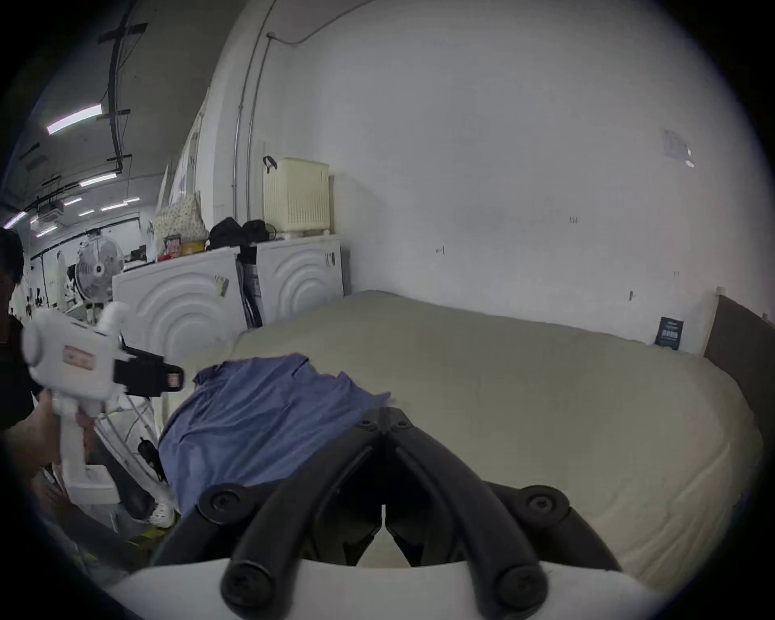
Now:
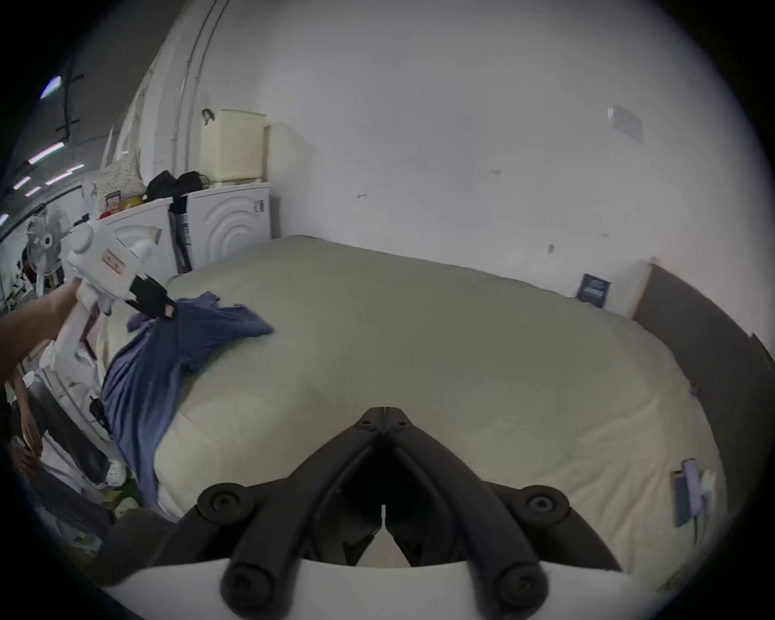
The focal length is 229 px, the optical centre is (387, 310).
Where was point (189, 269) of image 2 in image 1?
[259, 324]
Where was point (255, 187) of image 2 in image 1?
[324, 239]
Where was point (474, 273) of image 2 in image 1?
[563, 331]
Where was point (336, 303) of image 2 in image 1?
[444, 382]
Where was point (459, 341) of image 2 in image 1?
[576, 418]
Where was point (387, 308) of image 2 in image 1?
[500, 386]
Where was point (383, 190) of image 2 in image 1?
[462, 244]
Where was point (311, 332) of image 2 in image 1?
[429, 422]
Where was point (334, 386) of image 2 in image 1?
hidden
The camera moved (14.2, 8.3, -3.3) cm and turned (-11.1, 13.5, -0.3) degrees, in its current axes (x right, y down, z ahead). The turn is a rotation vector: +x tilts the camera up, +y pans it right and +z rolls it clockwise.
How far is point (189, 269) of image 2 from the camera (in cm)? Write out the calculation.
Match in image 1: (259, 324)
Lens distortion: too large to triangulate
Estimated depth ≈ 85.0 cm
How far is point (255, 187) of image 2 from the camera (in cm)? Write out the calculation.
Match in image 1: (324, 239)
Lens distortion: too large to triangulate
Estimated depth ≈ 105.2 cm
